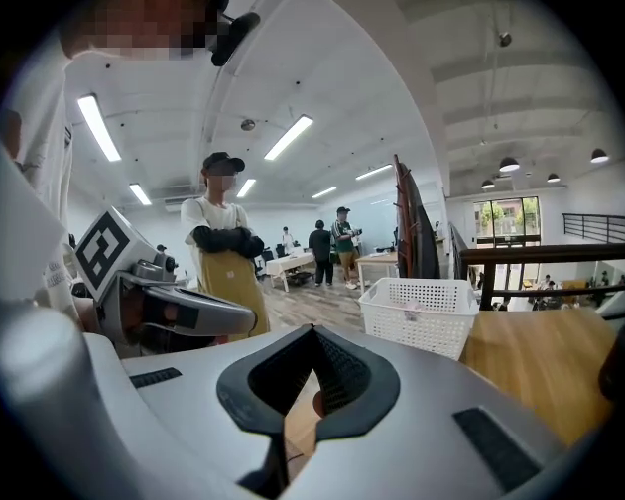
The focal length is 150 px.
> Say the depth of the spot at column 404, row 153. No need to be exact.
about 3.8 metres
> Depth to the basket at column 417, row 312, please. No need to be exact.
about 0.3 metres
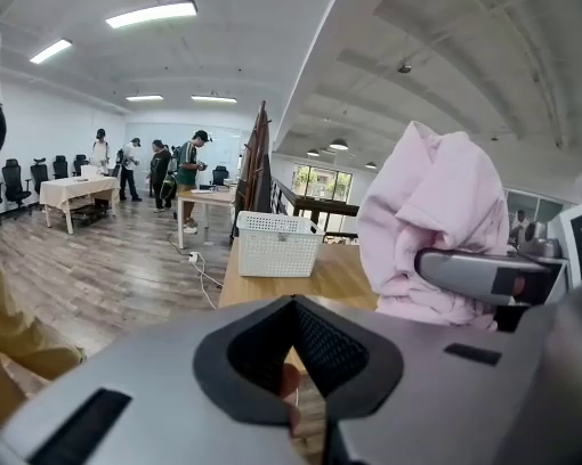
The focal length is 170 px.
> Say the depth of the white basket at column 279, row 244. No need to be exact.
about 0.6 metres
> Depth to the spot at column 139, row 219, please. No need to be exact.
about 2.6 metres
